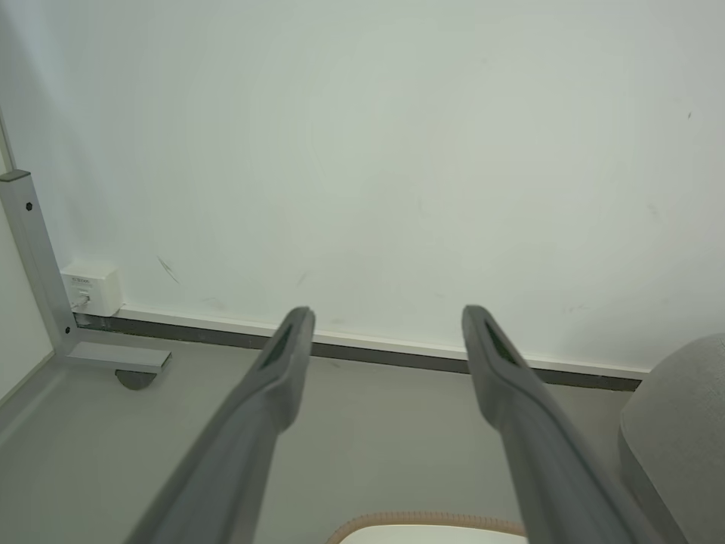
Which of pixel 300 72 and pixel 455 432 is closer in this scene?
pixel 300 72

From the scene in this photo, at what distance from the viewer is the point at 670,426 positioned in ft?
1.647

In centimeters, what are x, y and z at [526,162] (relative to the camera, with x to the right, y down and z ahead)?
(27.8, -18.6, 61.8)

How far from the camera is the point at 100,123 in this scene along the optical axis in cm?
61.9

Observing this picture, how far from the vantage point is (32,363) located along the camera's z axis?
58.8 centimetres

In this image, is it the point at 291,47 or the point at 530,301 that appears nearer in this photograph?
the point at 291,47

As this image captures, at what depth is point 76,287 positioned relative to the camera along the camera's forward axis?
2.332 ft

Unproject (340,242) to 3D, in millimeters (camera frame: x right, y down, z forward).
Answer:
(-39, -54, 701)

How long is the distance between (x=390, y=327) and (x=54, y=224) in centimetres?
67.9

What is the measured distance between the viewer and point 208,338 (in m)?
0.806

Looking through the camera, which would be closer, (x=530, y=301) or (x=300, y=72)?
(x=300, y=72)

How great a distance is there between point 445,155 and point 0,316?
71.6 centimetres

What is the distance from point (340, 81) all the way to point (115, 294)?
596 mm

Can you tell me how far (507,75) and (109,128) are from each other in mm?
645

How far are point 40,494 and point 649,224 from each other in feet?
3.553

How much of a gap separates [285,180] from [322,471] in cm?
49.4

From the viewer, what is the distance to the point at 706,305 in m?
0.731

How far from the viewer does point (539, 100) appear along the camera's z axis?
0.573 metres

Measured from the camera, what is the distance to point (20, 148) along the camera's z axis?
64.2 cm

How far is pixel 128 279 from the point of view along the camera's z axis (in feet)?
2.477

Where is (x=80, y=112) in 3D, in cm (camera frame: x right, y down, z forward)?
(-45.9, -26.0, 61.3)
